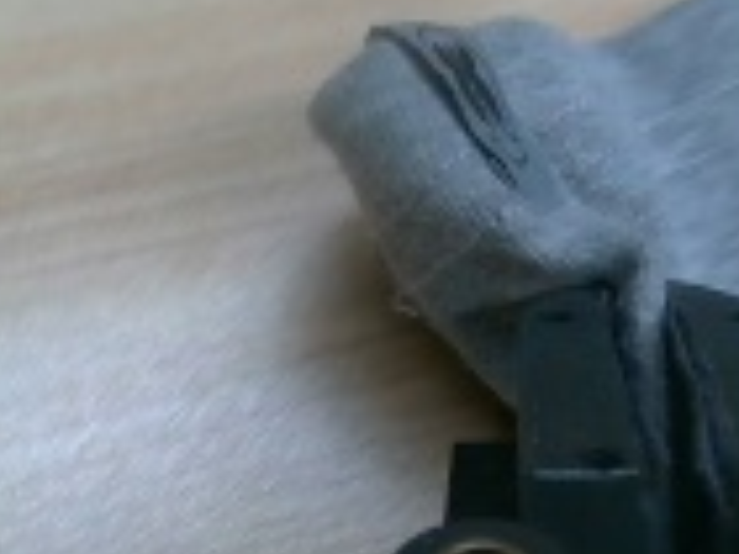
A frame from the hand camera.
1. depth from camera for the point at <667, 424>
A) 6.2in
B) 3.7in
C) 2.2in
B)
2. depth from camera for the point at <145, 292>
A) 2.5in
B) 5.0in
B)
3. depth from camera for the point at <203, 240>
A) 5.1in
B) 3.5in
A)
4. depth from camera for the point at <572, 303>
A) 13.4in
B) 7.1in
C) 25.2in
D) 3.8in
D)
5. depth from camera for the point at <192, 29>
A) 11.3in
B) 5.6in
B)
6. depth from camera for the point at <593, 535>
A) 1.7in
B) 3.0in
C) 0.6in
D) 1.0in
B)
